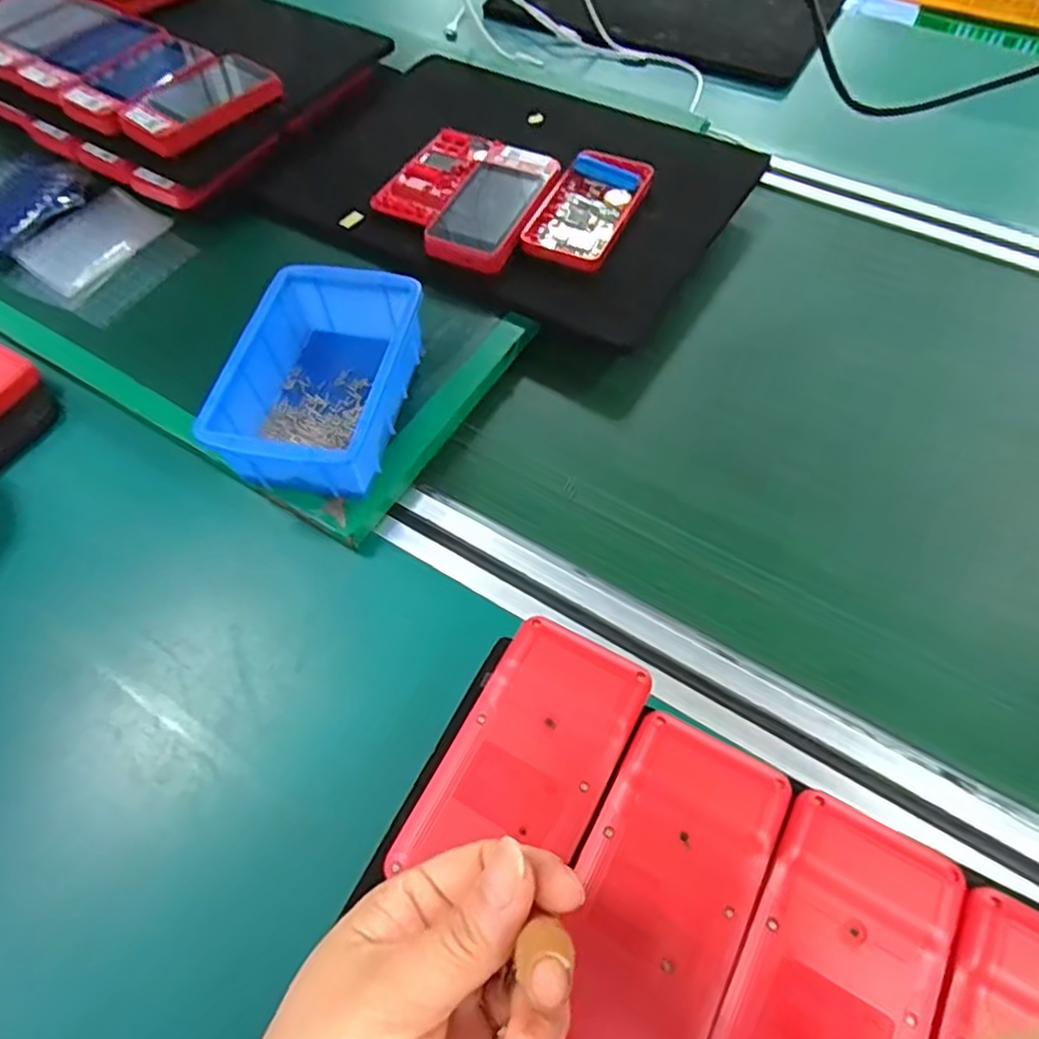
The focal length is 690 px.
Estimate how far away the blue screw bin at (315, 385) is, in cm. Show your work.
Endpoints: (351, 268), (271, 487)
True size ≈ 14.7 cm
Size in pixels = √((351 − 271)² + (487 − 268)²) = 233 px
Depth = focal length × true size / size in pixels = 690 × 14.7 / 233 = 43.5 cm
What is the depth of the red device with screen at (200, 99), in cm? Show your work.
Endpoints: (133, 141), (266, 67)
True size ≈ 12.1 cm
Size in pixels = √((266 − 133)² + (141 − 67)²) = 152 px
Depth = focal length × true size / size in pixels = 690 × 12.1 / 152 = 54.9 cm
